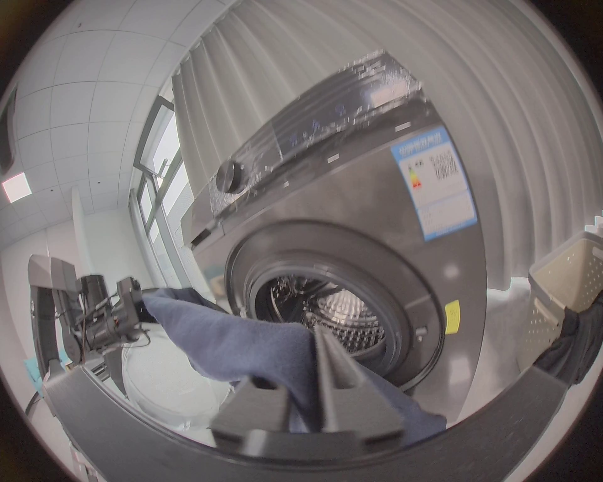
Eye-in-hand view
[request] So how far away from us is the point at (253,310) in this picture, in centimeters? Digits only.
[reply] 34.7
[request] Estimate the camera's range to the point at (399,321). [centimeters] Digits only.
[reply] 20.1
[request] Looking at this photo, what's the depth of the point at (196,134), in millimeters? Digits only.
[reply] 971
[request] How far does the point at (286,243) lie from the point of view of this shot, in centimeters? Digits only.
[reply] 25.4
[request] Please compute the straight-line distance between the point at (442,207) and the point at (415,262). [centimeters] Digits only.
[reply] 6.8
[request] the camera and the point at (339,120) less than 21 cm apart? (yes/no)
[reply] Yes
